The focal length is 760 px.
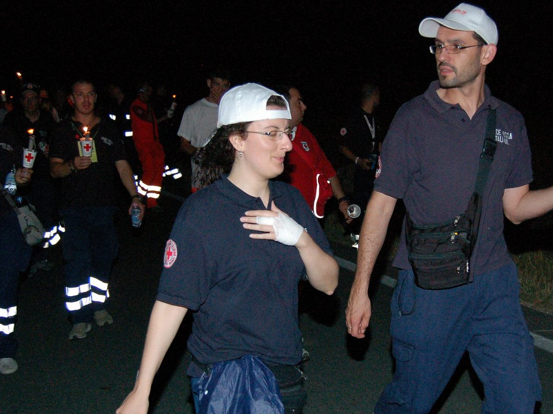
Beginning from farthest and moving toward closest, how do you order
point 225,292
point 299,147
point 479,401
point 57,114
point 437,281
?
point 57,114 → point 299,147 → point 479,401 → point 437,281 → point 225,292

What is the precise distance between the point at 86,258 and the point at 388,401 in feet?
12.9

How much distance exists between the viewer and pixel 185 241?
9.54 feet

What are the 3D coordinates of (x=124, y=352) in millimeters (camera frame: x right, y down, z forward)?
(-1278, 1235, 6518)

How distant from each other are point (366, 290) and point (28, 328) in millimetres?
4618

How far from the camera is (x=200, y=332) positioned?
3017 millimetres

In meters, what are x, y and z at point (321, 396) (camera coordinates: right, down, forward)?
(0.32, 1.35, 5.42)

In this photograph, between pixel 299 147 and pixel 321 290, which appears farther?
pixel 299 147

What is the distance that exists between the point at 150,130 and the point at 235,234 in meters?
9.49

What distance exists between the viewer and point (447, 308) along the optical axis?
11.6 feet

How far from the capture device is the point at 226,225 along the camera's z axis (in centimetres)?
296

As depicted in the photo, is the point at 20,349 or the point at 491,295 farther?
the point at 20,349

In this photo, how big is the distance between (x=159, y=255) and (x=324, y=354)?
4550mm

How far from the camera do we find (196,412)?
9.94ft

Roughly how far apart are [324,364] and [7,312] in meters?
2.56

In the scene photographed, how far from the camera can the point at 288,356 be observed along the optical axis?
3003mm

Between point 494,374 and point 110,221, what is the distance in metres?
4.36

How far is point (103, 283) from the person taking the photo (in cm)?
708

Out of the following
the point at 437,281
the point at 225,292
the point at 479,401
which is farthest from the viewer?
the point at 479,401

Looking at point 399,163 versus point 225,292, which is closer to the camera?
point 225,292

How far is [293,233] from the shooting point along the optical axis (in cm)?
291

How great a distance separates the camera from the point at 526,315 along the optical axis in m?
6.94

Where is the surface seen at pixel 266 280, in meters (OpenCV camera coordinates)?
(-0.04, 0.29, 2.98)
